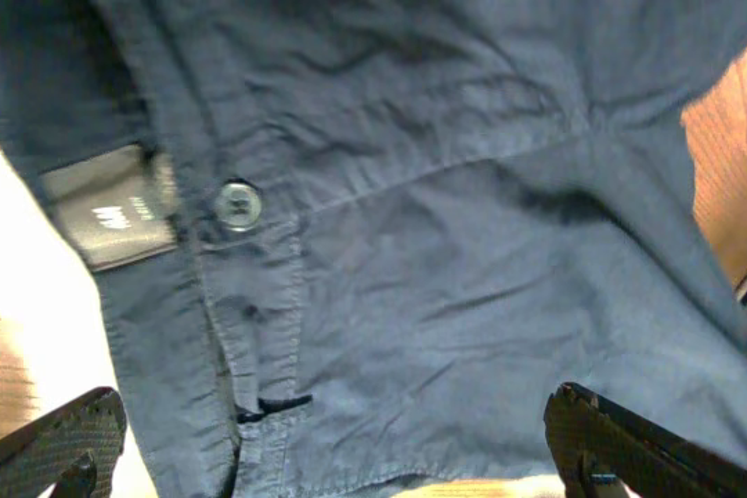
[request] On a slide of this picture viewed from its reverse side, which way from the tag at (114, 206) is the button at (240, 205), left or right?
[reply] left
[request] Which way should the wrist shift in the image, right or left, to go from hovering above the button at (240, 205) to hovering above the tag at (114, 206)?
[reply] left
